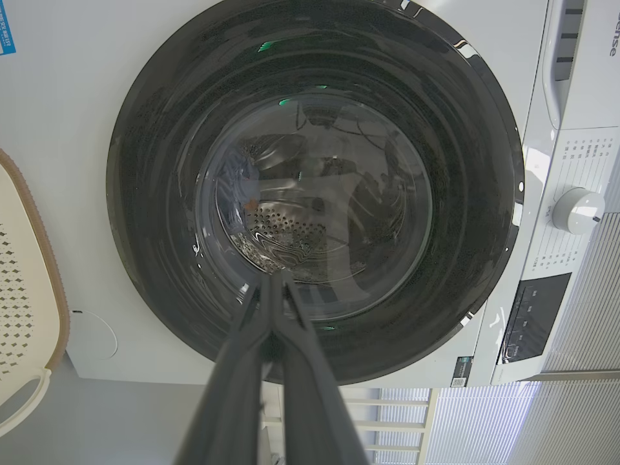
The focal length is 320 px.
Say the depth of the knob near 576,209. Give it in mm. 374 millimeters
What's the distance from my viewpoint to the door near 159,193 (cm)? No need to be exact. 33 centimeters
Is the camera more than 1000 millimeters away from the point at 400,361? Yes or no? no
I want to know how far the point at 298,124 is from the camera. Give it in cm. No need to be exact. 36 centimeters
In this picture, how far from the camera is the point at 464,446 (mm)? 1567 millimeters
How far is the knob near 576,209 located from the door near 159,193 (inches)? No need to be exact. 18 inches
